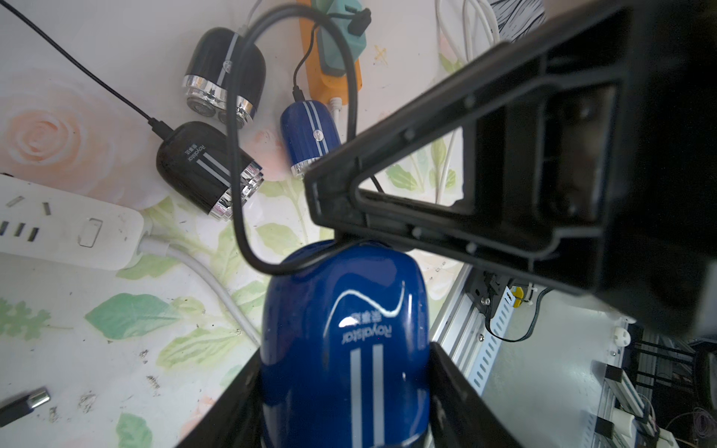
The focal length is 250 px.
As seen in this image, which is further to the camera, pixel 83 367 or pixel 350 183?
pixel 83 367

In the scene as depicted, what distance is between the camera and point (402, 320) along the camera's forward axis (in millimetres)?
73

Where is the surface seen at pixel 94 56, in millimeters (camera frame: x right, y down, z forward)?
(-192, -113, 188)

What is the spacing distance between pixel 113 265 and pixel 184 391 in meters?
0.106

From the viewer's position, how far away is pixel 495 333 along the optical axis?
380 millimetres

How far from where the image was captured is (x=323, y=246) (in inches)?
3.11

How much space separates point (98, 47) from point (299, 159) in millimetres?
166

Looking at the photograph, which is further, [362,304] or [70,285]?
[70,285]

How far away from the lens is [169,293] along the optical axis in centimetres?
19.8

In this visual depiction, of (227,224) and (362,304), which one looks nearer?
(362,304)

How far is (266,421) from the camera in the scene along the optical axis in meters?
0.068

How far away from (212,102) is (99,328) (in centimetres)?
17.5

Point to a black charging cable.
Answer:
[236,174]

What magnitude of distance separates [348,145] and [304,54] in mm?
246

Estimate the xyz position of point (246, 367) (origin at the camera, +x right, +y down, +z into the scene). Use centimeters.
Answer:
(-3.0, 4.1, 7.3)

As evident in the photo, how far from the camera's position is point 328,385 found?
0.067m

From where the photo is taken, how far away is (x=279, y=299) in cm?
7.3

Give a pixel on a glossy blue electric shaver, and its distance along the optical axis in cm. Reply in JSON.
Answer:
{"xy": [345, 341], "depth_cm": 6.9}

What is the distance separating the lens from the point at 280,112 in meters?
0.252
